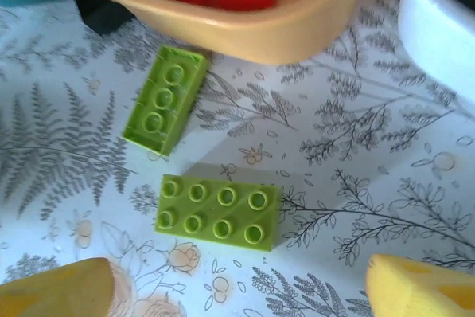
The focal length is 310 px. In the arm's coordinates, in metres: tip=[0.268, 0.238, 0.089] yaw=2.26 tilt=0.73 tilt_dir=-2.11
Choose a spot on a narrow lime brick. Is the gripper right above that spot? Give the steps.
Narrow lime brick: pixel (164, 99)
Going straight down, the gripper lands at: (280, 253)
Offset right in the image ≈ -0.065 m
Offset up in the image ≈ 0.091 m
Image right, in the arm's axes = (cos(yaw), sin(yaw)) = (cos(2.26), sin(2.26)) = (-0.636, 0.772)
Image up, in the arm's axes = (-sin(yaw), cos(yaw)) = (-0.772, -0.636)
Move = offset right × image right + offset up × image up = -0.065 × (-0.636, 0.772) + 0.091 × (-0.772, -0.636) = (-0.029, -0.108) m
Goal = tip + move = (0.268, 0.238) + (-0.029, -0.108) = (0.239, 0.130) m
Distance to move = √((-0.029)² + (-0.108)²) = 0.112 m
Lined up (within 0.02 m)? 0.112 ≥ 0.02, so no
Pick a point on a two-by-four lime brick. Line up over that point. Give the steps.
Two-by-four lime brick: pixel (219, 211)
Going straight down, the gripper lands at: (280, 253)
Offset right in the image ≈ -0.026 m
Offset up in the image ≈ 0.022 m
Image right, in the arm's axes = (cos(yaw), sin(yaw)) = (cos(2.26), sin(2.26)) = (-0.636, 0.772)
Image up, in the arm's axes = (-sin(yaw), cos(yaw)) = (-0.772, -0.636)
Move = offset right × image right + offset up × image up = -0.026 × (-0.636, 0.772) + 0.022 × (-0.772, -0.636) = (0.000, -0.034) m
Goal = tip + move = (0.268, 0.238) + (0.000, -0.034) = (0.268, 0.204) m
Distance to move = √(0.000² + (-0.034)²) = 0.034 m
Lined up to begin with (within 0.02 m)? 0.034 ≥ 0.02, so no
